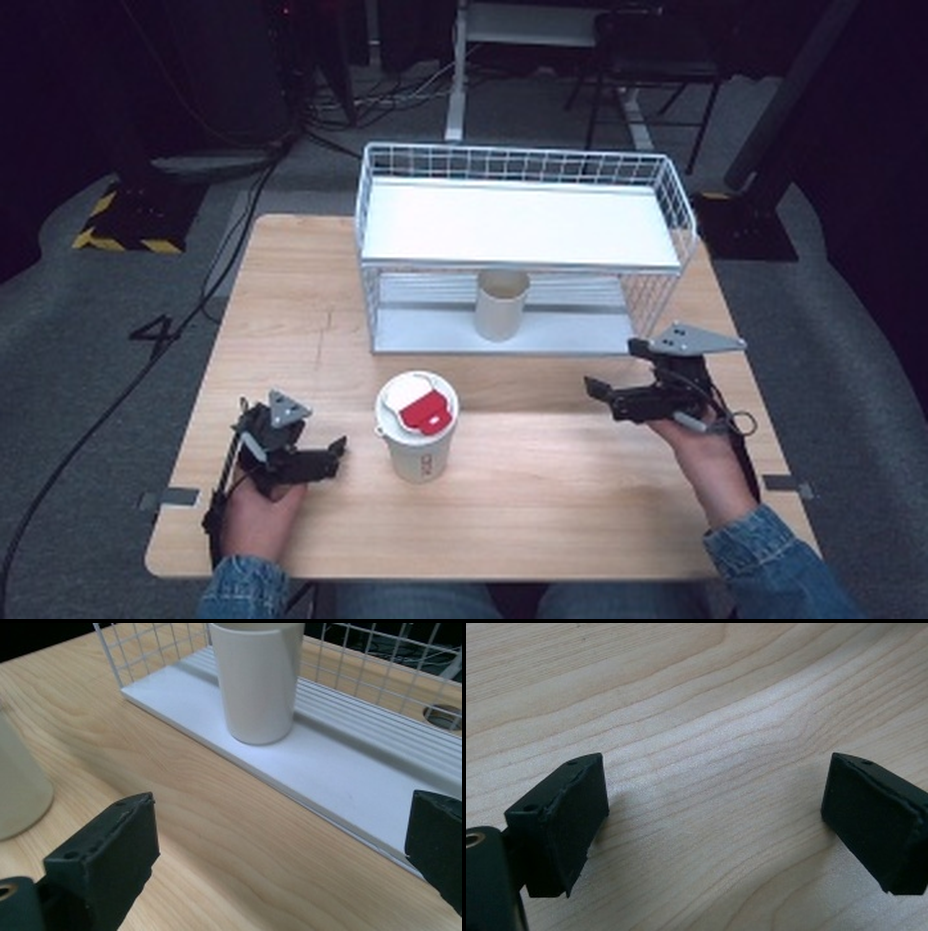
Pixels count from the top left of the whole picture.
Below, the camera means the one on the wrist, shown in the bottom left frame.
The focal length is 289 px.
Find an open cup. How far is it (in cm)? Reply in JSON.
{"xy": [258, 679], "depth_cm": 21.4}
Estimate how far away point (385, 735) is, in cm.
27.9
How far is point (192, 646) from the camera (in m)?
0.45
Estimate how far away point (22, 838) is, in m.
0.23
